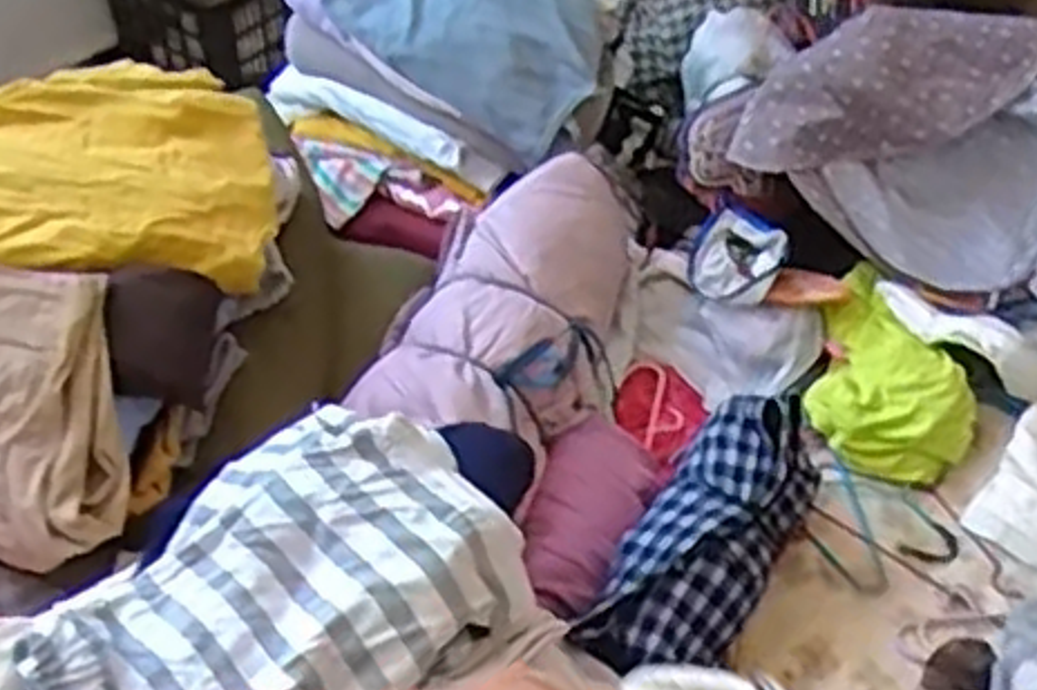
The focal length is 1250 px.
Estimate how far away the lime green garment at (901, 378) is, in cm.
117.9
